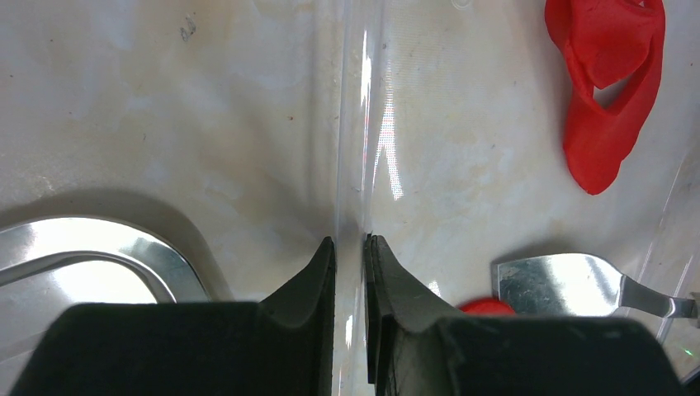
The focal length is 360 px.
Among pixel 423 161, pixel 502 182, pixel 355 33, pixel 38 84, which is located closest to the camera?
pixel 38 84

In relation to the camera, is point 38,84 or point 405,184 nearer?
point 38,84

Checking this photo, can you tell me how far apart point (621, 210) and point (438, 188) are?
14.0 cm

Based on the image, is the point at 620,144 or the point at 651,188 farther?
the point at 651,188

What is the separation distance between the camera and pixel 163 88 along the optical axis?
0.111 m

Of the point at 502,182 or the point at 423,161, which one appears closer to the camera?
the point at 423,161

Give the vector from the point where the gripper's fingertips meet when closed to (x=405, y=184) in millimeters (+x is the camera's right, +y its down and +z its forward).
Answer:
(22, -25, 6)

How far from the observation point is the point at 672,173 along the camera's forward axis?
0.734ft

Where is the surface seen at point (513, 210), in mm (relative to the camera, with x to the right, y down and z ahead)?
(81, 7, 184)

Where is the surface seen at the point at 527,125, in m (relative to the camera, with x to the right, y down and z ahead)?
(0.081, -0.034, 0.168)

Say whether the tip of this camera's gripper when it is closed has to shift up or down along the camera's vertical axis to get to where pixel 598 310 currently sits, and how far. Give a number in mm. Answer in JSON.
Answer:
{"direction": "down", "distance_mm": 51}

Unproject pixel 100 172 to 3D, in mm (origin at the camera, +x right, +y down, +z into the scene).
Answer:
(-82, -8, 113)

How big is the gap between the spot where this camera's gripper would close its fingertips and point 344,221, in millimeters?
11

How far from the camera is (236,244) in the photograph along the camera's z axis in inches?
5.42

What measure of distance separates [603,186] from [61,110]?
246 millimetres

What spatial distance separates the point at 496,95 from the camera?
0.155 meters

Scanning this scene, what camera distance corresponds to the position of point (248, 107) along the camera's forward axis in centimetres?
12.2

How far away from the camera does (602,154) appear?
0.600 feet

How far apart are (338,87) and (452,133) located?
0.183 feet

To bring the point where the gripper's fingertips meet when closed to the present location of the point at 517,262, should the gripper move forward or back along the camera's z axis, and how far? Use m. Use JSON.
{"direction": "forward", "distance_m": 0.048}

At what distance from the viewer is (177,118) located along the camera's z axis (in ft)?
0.377

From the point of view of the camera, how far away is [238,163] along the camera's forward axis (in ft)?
0.417

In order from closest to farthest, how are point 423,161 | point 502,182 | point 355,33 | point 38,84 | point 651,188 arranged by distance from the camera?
1. point 38,84
2. point 355,33
3. point 423,161
4. point 502,182
5. point 651,188

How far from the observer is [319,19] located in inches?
4.69

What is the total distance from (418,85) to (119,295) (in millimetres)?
136

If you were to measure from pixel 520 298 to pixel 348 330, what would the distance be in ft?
0.339
